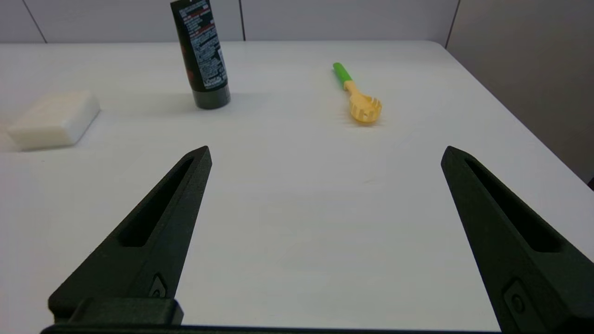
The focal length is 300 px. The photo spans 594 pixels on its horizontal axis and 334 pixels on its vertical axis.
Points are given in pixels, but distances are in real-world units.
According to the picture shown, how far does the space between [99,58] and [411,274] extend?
0.636m

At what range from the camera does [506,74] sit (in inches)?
24.37

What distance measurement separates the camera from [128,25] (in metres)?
0.604

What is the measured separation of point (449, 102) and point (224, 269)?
1.174ft

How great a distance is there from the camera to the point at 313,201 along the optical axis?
27.3cm

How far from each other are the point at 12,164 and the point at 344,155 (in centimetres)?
34.8

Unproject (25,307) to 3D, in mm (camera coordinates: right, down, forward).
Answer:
(-183, 94, 201)

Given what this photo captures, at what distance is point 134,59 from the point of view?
550 millimetres

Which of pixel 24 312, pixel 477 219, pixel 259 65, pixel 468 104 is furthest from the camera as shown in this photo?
pixel 259 65

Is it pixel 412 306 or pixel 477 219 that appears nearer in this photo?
pixel 477 219

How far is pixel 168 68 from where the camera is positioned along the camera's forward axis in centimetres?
51.1

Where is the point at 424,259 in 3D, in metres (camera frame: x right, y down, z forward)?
(0.096, 0.070, 0.227)

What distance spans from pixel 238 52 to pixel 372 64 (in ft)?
0.832

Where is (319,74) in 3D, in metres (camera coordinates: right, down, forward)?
(0.035, -0.148, 0.482)

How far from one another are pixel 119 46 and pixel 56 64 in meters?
0.116

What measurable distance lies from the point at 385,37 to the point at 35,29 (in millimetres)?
719

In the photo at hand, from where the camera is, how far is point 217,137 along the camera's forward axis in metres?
0.353

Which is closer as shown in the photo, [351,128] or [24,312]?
[24,312]

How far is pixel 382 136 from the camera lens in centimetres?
35.0

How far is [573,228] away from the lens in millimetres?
246

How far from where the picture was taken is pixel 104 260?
0.073 metres

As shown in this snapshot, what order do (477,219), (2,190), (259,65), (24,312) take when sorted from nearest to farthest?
(477,219), (24,312), (2,190), (259,65)

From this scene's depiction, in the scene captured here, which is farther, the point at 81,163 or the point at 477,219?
the point at 81,163
